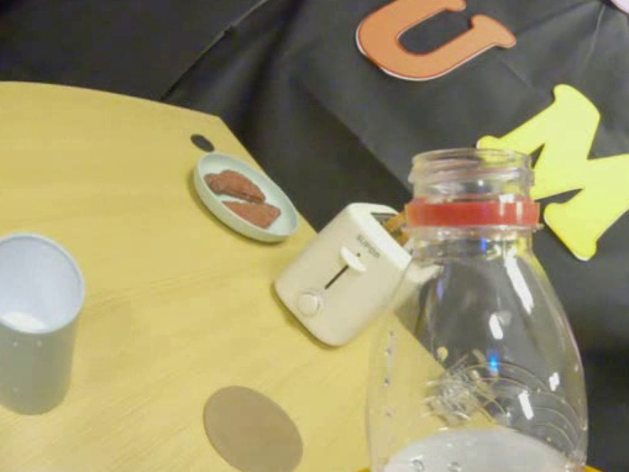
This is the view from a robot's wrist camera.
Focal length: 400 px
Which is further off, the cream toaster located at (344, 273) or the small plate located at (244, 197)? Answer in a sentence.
Comparing the cream toaster located at (344, 273) with the small plate located at (244, 197), the object at greater depth is the small plate.
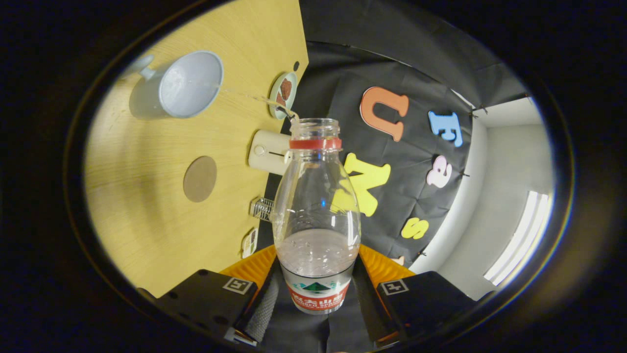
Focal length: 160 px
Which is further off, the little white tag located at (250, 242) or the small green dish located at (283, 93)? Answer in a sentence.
Comparing the little white tag located at (250, 242) with the small green dish located at (283, 93), the object at greater depth is the little white tag.
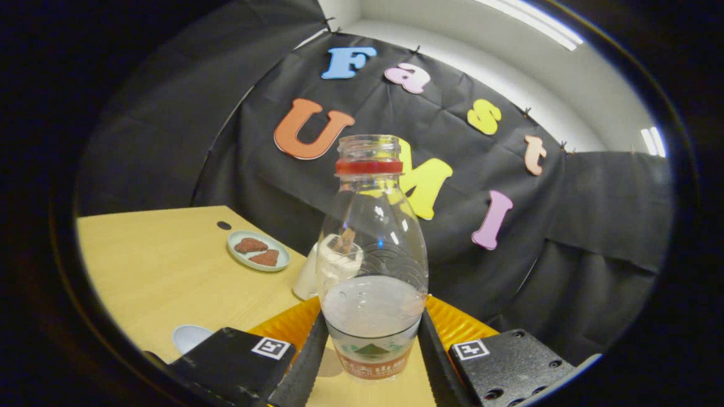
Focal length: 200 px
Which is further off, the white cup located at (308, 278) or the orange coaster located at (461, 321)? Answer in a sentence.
Comparing the white cup located at (308, 278) with the orange coaster located at (461, 321), the object at greater depth is the white cup.
